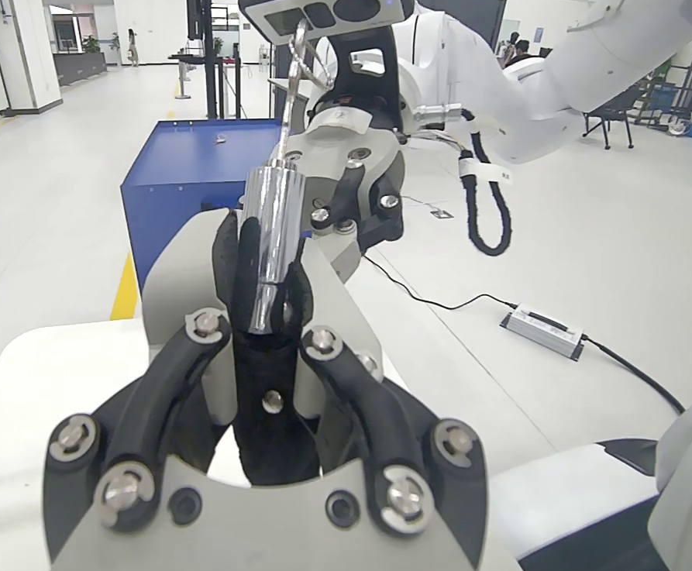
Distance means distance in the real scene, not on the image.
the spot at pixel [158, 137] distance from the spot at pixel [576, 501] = 46.6 inches
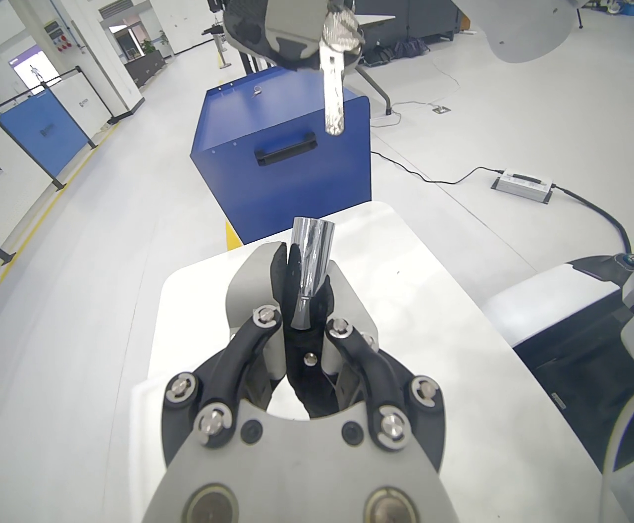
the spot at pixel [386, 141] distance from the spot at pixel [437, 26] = 120.8 inches
